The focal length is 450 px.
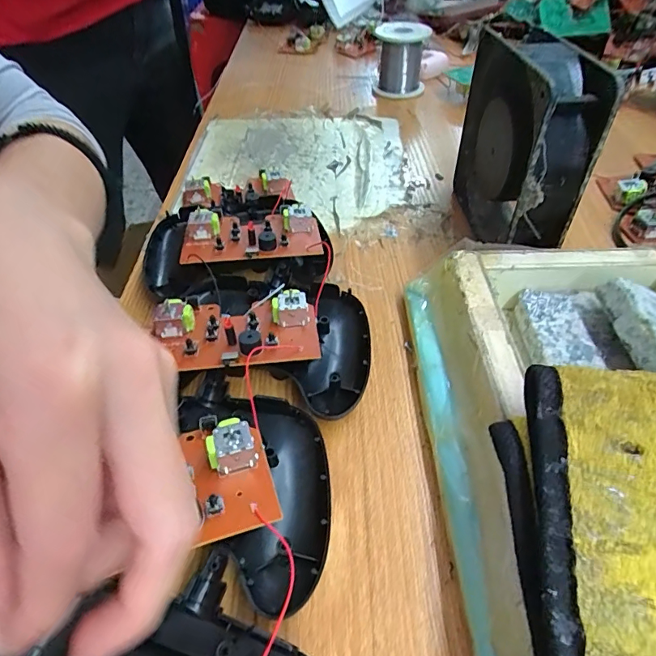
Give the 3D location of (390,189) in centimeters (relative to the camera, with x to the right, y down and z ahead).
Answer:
(5.4, -12.0, 39.1)

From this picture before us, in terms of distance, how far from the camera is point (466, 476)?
199mm

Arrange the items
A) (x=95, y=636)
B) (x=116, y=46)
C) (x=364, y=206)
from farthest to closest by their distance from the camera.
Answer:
(x=116, y=46)
(x=364, y=206)
(x=95, y=636)

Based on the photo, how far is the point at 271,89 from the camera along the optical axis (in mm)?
563

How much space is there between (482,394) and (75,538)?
16.4cm

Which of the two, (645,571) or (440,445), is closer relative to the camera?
(645,571)

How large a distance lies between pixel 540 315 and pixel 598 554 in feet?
0.463

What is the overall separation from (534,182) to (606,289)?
0.074 meters

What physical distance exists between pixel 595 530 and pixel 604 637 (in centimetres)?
2.9

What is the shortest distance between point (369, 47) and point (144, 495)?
2.304ft

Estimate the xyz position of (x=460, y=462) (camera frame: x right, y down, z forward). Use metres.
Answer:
(0.060, 0.061, 0.204)

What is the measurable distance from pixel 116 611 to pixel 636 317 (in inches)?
9.31

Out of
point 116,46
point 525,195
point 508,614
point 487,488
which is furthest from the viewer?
point 116,46

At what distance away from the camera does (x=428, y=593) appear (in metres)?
0.182

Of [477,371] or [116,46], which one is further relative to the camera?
[116,46]

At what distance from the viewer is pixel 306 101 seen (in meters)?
0.541

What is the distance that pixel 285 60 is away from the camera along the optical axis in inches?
24.80

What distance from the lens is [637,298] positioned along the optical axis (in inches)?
8.90

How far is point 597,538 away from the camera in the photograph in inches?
5.47

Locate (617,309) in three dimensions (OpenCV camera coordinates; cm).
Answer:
(14.5, -0.9, 22.7)

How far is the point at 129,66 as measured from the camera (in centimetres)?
70.0

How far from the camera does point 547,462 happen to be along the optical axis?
0.501 feet

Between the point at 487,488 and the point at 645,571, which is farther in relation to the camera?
the point at 487,488
